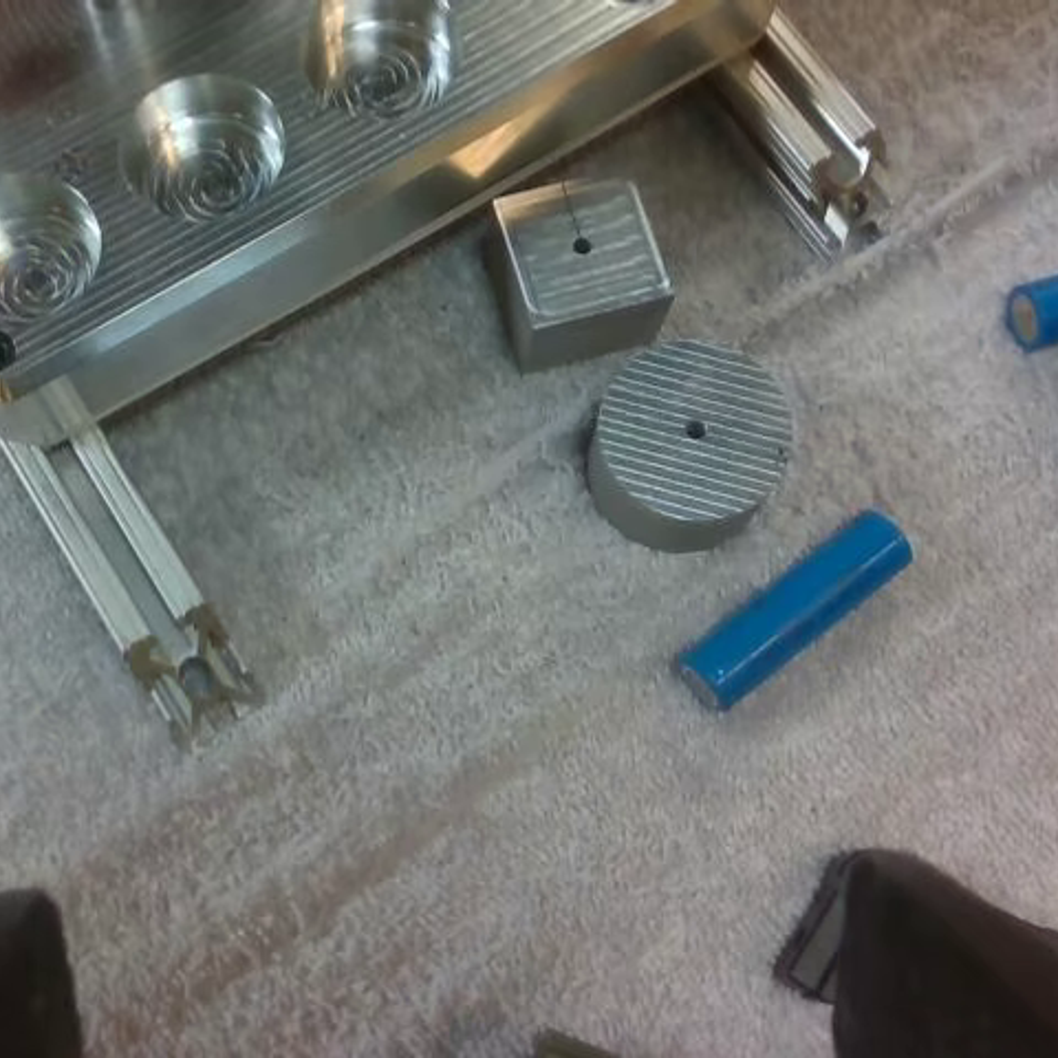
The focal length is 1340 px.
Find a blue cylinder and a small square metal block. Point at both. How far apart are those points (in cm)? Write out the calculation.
Blue cylinder: at (823, 589), depth ≈ 34.4 cm
Small square metal block: at (578, 270), depth ≈ 35.5 cm
Offset in the image plane ≈ 10.4 cm
Depth offset = 35.5 − 34.4 = 1.1 cm
Distance = √(offset in the image plane² + depth offset²) = √(10.4² + 1.1²) = 10.5 cm
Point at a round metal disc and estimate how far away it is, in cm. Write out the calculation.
Position in the image: (691, 450)
Edge pixels: (668, 549), (713, 347)
Apparent span = √((713 − 668)² + (549 − 347)²) = 207 px
Actual span ≈ 5.4 cm
Depth = focal length × actual span / apparent span = 1340 × 5.4 / 207 = 35.0 cm
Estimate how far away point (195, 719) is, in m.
0.350
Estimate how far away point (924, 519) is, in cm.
36.4
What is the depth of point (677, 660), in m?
0.352
